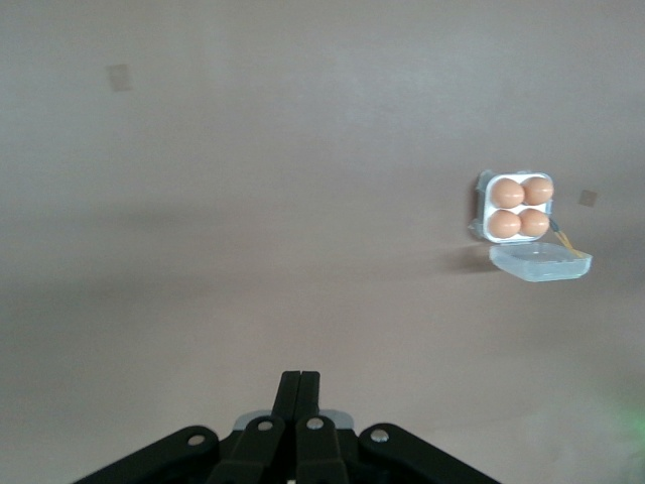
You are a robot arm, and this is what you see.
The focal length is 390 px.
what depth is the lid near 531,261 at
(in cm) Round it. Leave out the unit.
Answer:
49
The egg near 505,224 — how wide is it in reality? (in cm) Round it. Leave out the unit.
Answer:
4
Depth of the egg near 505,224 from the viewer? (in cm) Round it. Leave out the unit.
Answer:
55
